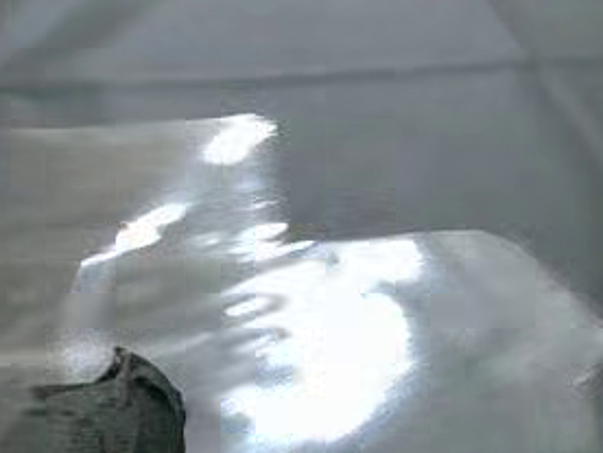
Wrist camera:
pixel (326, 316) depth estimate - 15.5 cm
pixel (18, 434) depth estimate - 8.1 cm
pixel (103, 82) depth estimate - 22.7 cm
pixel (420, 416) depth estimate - 13.6 cm
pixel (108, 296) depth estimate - 16.1 cm
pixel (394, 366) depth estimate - 14.4 cm
